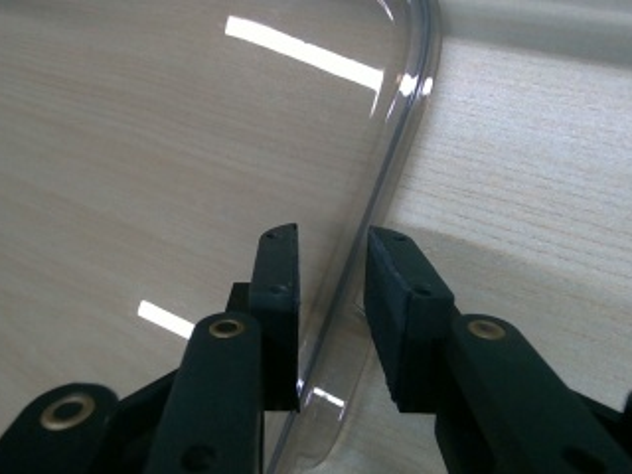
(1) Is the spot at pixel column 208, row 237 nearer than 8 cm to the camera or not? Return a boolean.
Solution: False
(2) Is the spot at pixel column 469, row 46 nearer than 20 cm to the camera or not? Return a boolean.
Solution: True
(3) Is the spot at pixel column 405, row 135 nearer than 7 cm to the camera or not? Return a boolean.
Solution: False
